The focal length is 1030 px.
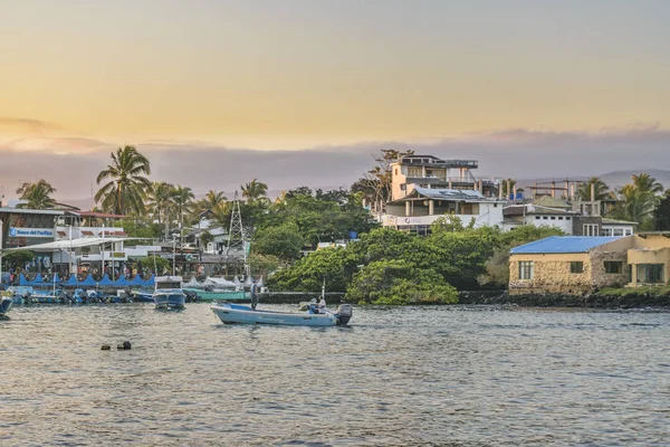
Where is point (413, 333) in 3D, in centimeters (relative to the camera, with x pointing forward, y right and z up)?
(5909, 452, -632)

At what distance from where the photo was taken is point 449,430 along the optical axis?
27938 millimetres

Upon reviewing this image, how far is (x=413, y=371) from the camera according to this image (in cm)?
4091

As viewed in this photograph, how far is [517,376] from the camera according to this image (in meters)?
39.3

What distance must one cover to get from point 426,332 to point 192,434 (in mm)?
34104

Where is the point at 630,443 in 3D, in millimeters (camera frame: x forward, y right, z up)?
(26141, 7508, -5578)

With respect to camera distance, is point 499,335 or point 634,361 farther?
point 499,335

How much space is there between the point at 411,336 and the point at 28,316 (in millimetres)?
32707

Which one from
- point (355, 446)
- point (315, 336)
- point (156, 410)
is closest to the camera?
point (355, 446)

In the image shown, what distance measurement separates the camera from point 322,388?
35.9m

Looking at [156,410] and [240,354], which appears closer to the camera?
[156,410]

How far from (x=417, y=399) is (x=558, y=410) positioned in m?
4.75

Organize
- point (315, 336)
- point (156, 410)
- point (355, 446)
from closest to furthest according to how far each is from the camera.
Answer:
point (355, 446) < point (156, 410) < point (315, 336)

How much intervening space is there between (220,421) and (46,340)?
28097 millimetres

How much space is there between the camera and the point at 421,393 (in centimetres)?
3475

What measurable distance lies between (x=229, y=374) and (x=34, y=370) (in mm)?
7869

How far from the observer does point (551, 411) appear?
30.8 m

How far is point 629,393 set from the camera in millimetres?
34406

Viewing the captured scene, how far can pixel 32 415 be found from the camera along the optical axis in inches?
1180

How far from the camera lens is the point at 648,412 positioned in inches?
1199

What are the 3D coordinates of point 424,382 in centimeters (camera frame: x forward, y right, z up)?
(3769, 329, -583)

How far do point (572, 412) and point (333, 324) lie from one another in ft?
107

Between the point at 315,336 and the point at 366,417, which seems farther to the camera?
the point at 315,336
